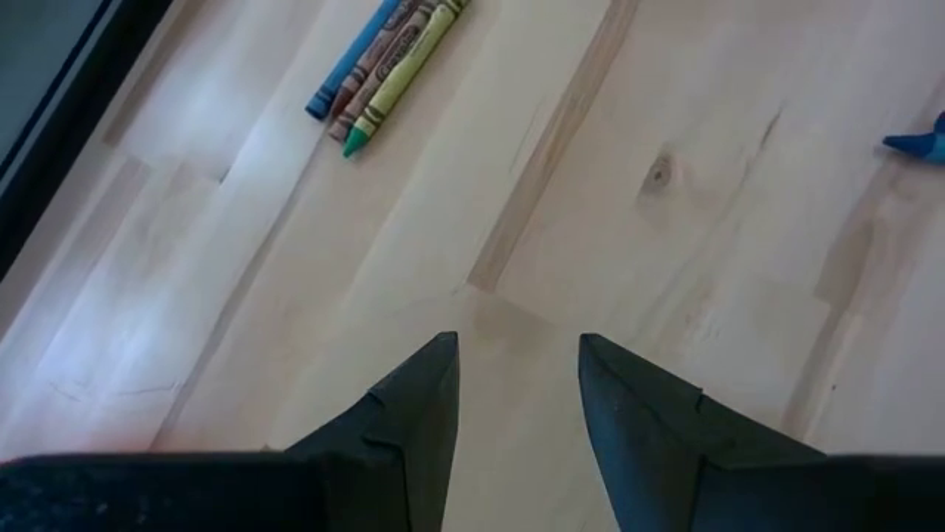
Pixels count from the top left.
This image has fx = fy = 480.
Robot self-check: advance 10 in in gripper direction; still short of the blue crayon at x=319, y=104? Write 1 for yes and 0 for no. 0
Find the gripper displacement, left-right and up-down in the camera view, that aligns it with the blue crayon at x=319, y=104. Roughly is fine. 3 in to the left, then 2 in up
in gripper frame, up/down to the green crayon at x=431, y=36? Roughly is fine. 3 in up
What is the distance between the camera and the green crayon at x=431, y=36? Roughly is fine. 8 in
In order to align with the green crayon at x=431, y=36, should the arm translate left or right? left
